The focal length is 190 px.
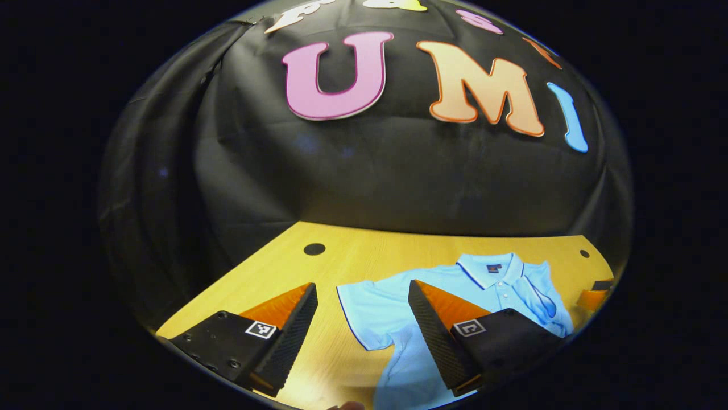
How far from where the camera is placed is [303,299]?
108 millimetres

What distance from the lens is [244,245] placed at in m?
0.57

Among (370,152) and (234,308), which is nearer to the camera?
(234,308)

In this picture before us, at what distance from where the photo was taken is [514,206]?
0.37 metres

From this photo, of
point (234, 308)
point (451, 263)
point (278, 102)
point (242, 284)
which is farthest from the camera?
point (278, 102)

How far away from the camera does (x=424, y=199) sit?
0.41 m

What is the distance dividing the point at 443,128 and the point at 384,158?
0.15m

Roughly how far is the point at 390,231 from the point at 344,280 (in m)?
0.21

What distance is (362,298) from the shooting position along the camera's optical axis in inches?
9.74

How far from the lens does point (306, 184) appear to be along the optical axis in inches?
17.83

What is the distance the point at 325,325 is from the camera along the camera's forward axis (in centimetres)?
19.6

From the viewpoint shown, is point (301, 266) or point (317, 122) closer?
point (301, 266)

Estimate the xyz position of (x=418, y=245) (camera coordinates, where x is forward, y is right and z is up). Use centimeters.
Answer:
(39.0, 12.3, -9.8)

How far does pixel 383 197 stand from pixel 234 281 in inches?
15.52

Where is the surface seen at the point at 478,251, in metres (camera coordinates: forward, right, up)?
(0.346, 0.260, -0.116)

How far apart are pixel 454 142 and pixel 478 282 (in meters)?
0.32

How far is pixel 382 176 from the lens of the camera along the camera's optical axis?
40.8 centimetres

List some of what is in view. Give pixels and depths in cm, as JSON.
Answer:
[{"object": "shirt", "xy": [387, 310], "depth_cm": 22.2}]
